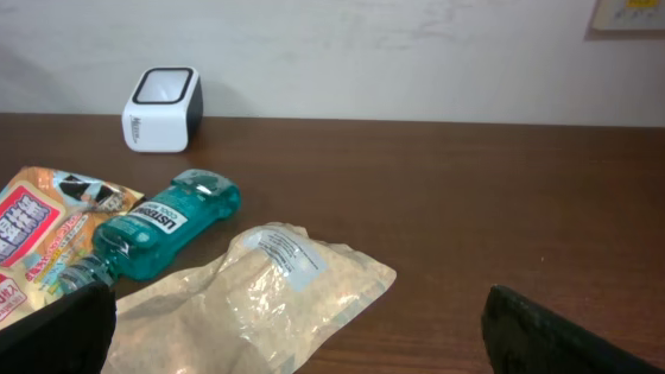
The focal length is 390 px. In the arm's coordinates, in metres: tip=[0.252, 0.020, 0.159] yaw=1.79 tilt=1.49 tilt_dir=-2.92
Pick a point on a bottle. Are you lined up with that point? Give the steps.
Bottle: at (138, 240)
Going straight down, the gripper lands: below the picture
Error right in the picture ≈ -0.136 m
Error up in the picture ≈ 0.183 m
Picture right, in the arm's axes = (cos(yaw), sin(yaw)) = (cos(1.79), sin(1.79)) = (-0.217, 0.976)
Picture up, in the arm's axes = (-sin(yaw), cos(yaw)) = (-0.976, -0.217)
Move = error right × picture right + error up × picture up = -0.136 × (-0.217, 0.976) + 0.183 × (-0.976, -0.217) = (-0.149, -0.172) m
Target = tip + move = (0.252, 0.020) + (-0.149, -0.172) = (0.103, -0.152) m
Distance to move = √((-0.149)² + (-0.172)²) = 0.228 m
Lined up (within 0.02 m)? 0.228 ≥ 0.02, so no
